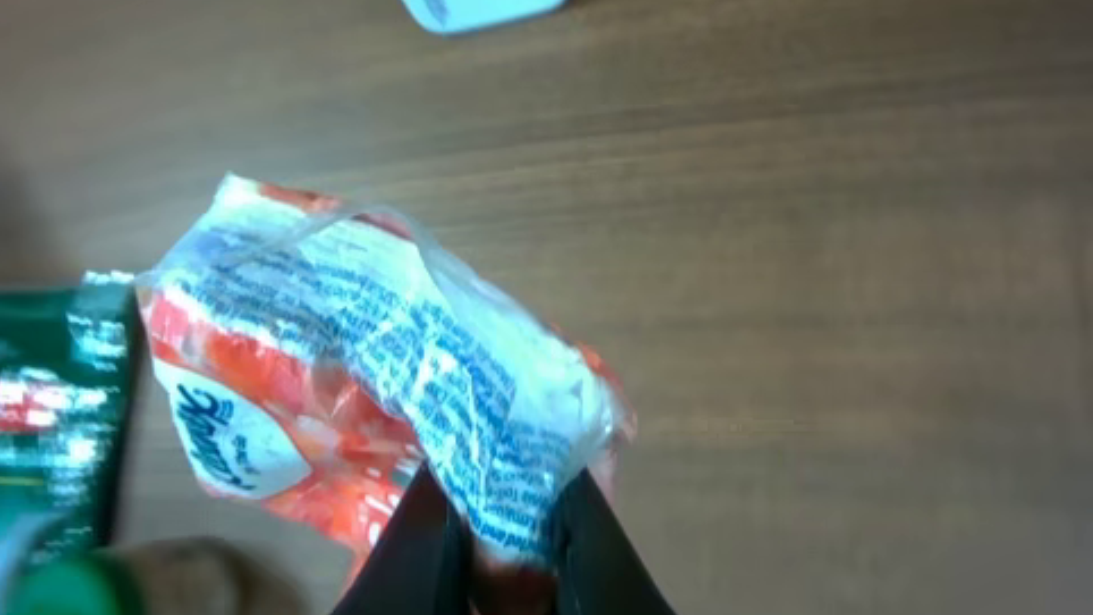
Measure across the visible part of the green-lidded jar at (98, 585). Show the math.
True size: about 10.1 cm
Endpoints: (17, 585), (241, 585)
Size in the image = 241 - 17 = 224 px
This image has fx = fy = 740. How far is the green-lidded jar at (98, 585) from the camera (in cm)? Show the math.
Distance = focal length * true size / size in the image = 740 * 10.1 / 224 = 33.4 cm
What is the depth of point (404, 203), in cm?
40.9
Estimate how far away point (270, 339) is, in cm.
9.0
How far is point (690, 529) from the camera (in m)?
0.319
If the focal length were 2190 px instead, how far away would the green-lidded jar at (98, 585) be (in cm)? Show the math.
Distance = focal length * true size / size in the image = 2190 * 10.1 / 224 = 98.7 cm
